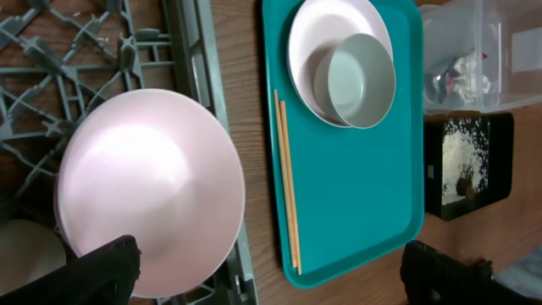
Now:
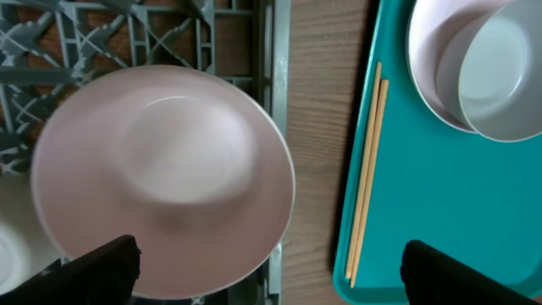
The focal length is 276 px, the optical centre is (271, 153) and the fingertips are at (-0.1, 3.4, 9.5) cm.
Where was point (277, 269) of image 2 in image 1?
[246, 259]
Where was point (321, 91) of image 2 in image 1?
[238, 116]
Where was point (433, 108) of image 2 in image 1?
[319, 115]
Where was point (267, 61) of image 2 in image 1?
[202, 95]
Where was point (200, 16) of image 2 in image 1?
[129, 69]
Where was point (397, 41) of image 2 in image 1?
[283, 73]
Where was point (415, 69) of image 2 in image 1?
[300, 90]
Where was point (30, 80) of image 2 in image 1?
out of view
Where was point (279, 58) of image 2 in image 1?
[216, 89]
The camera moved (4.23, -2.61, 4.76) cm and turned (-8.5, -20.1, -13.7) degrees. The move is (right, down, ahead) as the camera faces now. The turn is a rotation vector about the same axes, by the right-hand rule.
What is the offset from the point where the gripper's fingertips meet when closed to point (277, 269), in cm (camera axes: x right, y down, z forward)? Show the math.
In image 1: (246, 259)
Lens distortion: small
Without the rotation = (246, 259) rotated by (8.5, 20.1, 13.7) degrees = (323, 218)
Shift in y = 218 - 269 = -51 px
Pixels from centre = 218 - 153 = 65 px
Depth = (focal length * move down - pixels from centre * move ahead) / shift = (276 * (-2.61) - 65 * 4.76) / (-51) = (-720.36 - 309.4) / (-51) = -1029.76 / (-51) = 20.2 cm
Right of the camera = (x - centre x) * depth / focal length = (277 - 271) * 20.2 / 276 = 0.4 cm
Down from the camera = (y - centre y) * depth / focal length = (269 - 153) * 20.2 / 276 = 8.5 cm
Offset = (right, down, depth) - fingertips = (0.4, 8.5, 20.2) - (-0.1, 3.4, 9.5) = (0.5, 5.1, 10.7) cm
Would the fingertips close on that exact spot? no
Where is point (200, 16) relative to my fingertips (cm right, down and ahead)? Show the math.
In image 1: (129, 69)
Lens distortion: small
Without the rotation = (129, 69) rotated by (8.5, 20.1, 13.7) degrees = (258, 13)
Shift in x = 258 - 200 = 58 px
Pixels from centre = 258 - 271 = -13 px
Depth = (focal length * move right - pixels from centre * move ahead) / shift = (276 * 4.23 - (-13) * 4.76) / 58 = (1167.48 - (-61.88)) / 58 = 1229.36 / 58 = 21.2 cm
Right of the camera = (x - centre x) * depth / focal length = (200 - 271) * 21.2 / 276 = -5.5 cm
Down from the camera = (y - centre y) * depth / focal length = (16 - 153) * 21.2 / 276 = -10.5 cm
Offset = (right, down, depth) - fingertips = (-5.5, -10.5, 21.2) - (-0.1, 3.4, 9.5) = (-5.4, -13.9, 11.7) cm
Would the fingertips close on that exact spot? no
